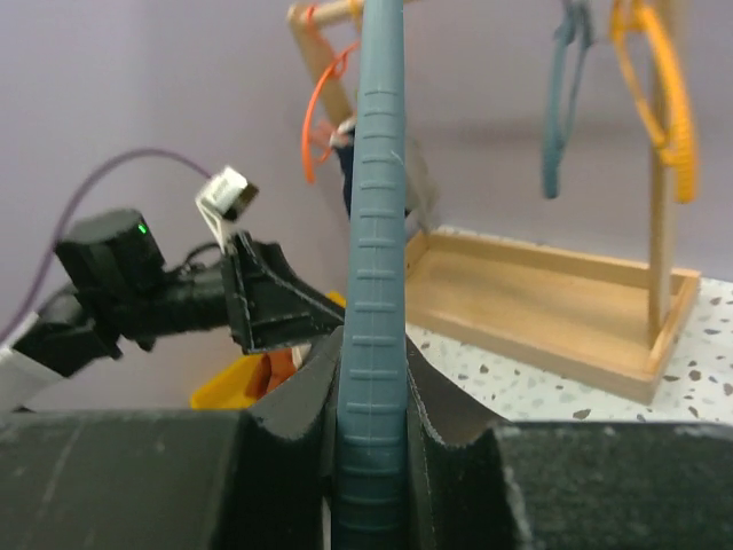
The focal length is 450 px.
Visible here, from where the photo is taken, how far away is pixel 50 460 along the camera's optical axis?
0.105 ft

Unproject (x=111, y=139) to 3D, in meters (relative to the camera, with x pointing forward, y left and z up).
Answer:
(0.698, 0.413, 0.223)

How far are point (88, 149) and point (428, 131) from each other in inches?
25.44

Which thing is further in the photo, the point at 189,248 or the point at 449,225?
the point at 449,225

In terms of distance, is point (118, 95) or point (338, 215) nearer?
point (118, 95)

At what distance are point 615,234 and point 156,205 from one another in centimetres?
82.2

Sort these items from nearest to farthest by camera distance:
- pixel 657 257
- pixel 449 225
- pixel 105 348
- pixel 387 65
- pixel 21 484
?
pixel 21 484
pixel 387 65
pixel 105 348
pixel 657 257
pixel 449 225

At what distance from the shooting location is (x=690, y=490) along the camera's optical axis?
0.030 m

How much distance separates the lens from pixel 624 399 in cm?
64.8

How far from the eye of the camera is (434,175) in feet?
3.497

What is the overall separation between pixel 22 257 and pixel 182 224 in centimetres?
24.0

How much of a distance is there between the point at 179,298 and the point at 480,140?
707 mm

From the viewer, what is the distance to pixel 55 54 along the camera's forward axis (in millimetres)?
627

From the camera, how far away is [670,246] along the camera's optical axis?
578mm

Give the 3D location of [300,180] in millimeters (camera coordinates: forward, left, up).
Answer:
(950, 158, 214)

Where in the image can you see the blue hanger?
[379,229]

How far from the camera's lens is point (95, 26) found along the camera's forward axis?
0.649 meters

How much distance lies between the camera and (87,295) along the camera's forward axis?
383mm
